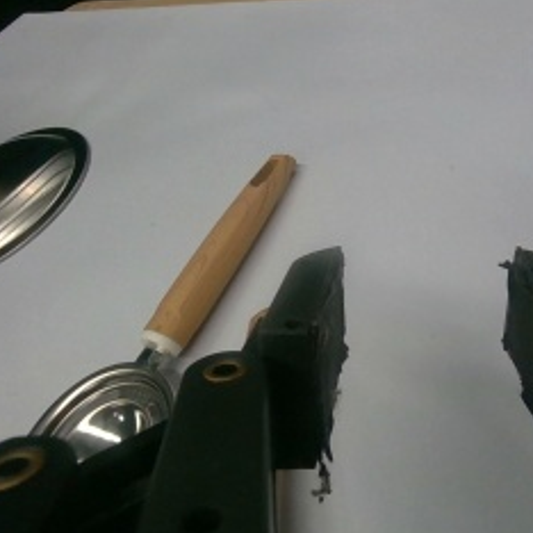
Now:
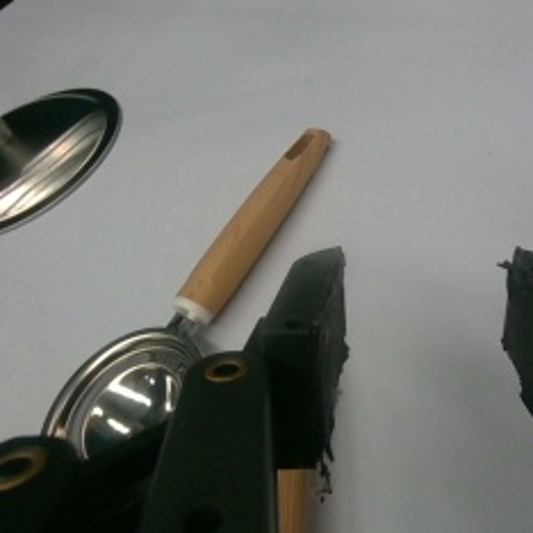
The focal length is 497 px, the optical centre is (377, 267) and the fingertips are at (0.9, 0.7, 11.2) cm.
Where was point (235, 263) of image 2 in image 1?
[203, 292]
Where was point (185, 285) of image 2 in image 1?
[153, 318]
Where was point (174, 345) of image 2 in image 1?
[143, 379]
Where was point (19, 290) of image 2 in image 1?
out of view
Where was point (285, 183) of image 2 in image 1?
[251, 210]
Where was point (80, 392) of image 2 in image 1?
[51, 431]
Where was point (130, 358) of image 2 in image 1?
[101, 396]
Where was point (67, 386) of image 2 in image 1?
[37, 425]
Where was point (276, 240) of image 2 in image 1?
[245, 266]
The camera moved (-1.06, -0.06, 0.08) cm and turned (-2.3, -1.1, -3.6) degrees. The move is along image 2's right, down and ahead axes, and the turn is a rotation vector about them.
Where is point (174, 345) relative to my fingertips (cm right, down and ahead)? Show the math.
Match in image 1: (143, 379)
Lens distortion: small
Corrected for the turn = (143, 379) rotated by (2.3, 1.1, 3.6) degrees = (150, 343)
Shift in x = 150 - 174 = -24 px
Pixels from centre = 150 - 377 = -227 px
Depth = (focal length * move right - pixels from centre * move ahead) / shift = (497 * (-1.06) - (-227) * 0.08) / (-24) = (-526.82 - (-18.16)) / (-24) = -508.66 / (-24) = 21.2 cm
Right of the camera = (x - centre x) * depth / focal length = (174 - 377) * 21.2 / 497 = -8.7 cm
Down from the camera = (y - centre y) * depth / focal length = (345 - 267) * 21.2 / 497 = 3.3 cm
Offset = (right, down, depth) - fingertips = (-8.7, 3.3, 21.2) - (0.9, 0.7, 11.2) = (-9.6, 2.6, 10.0) cm
Between the fingers? no
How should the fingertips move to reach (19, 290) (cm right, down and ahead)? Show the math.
Match in image 1: out of view, so can't triangulate
Depth by eye: about 27.0 cm
Right of the camera: about -19.7 cm
Down from the camera: about 1.2 cm
Offset = (right, down, depth) - fingertips = (-19.7, 1.2, 27.0) - (0.9, 0.7, 11.2) = (-20.6, 0.5, 15.8) cm
Between the fingers? no
